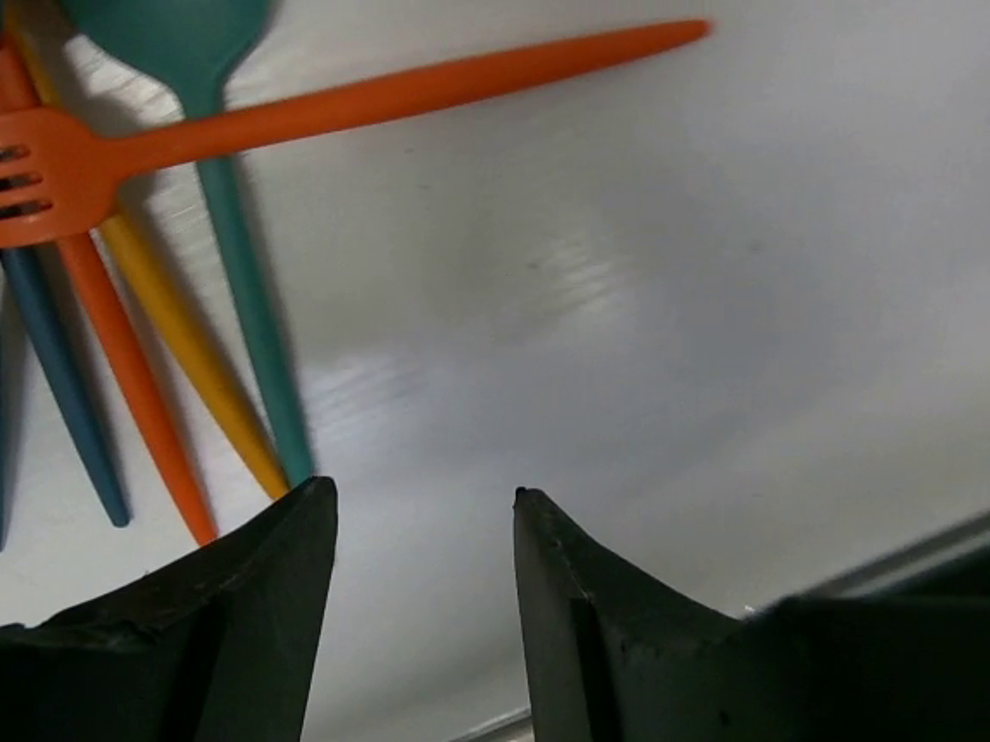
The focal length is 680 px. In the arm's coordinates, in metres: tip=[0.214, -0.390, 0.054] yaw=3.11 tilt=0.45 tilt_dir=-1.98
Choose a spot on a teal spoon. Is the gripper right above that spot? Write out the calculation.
Teal spoon: at (185, 44)
Spot straight below the gripper: (400, 412)
Gap right in the image ~ -0.042 m
Gap up in the image ~ 0.089 m
Image right, in the arm's axes = (cos(yaw), sin(yaw)) = (cos(3.11), sin(3.11)) = (-1.000, 0.032)
Image up, in the arm's axes = (-sin(yaw), cos(yaw)) = (-0.032, -1.000)
Move = gap right * image right + gap up * image up = -0.042 * (-1.000, 0.032) + 0.089 * (-0.032, -1.000) = (0.039, -0.090) m
Target = tip + move = (0.214, -0.390) + (0.039, -0.090) = (0.253, -0.480) m
Length of the move = sqrt(0.039**2 + (-0.090)**2) = 0.098 m
Lined up (within 0.02 m)? 0.098 >= 0.02, so no
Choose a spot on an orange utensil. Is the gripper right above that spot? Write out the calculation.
Orange utensil: at (71, 168)
Spot straight below the gripper: (400, 412)
Gap right in the image ~ -0.064 m
Gap up in the image ~ 0.067 m
Image right, in the arm's axes = (cos(yaw), sin(yaw)) = (cos(3.11), sin(3.11)) = (-1.000, 0.032)
Image up, in the arm's axes = (-sin(yaw), cos(yaw)) = (-0.032, -1.000)
Move = gap right * image right + gap up * image up = -0.064 * (-1.000, 0.032) + 0.067 * (-0.032, -1.000) = (0.062, -0.069) m
Target = tip + move = (0.214, -0.390) + (0.062, -0.069) = (0.276, -0.459) m
Length of the move = sqrt(0.062**2 + (-0.069)**2) = 0.093 m
Lined up (within 0.02 m)? 0.093 >= 0.02, so no
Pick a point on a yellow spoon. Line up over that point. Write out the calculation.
Yellow spoon: at (159, 294)
Spot straight below the gripper: (400, 412)
Gap right in the image ~ -0.055 m
Gap up in the image ~ 0.038 m
Image right, in the arm's axes = (cos(yaw), sin(yaw)) = (cos(3.11), sin(3.11)) = (-1.000, 0.032)
Image up, in the arm's axes = (-sin(yaw), cos(yaw)) = (-0.032, -1.000)
Move = gap right * image right + gap up * image up = -0.055 * (-1.000, 0.032) + 0.038 * (-0.032, -1.000) = (0.054, -0.040) m
Target = tip + move = (0.214, -0.390) + (0.054, -0.040) = (0.268, -0.430) m
Length of the move = sqrt(0.054**2 + (-0.040)**2) = 0.067 m
Lined up to begin with (within 0.02 m)? 0.067 >= 0.02, so no
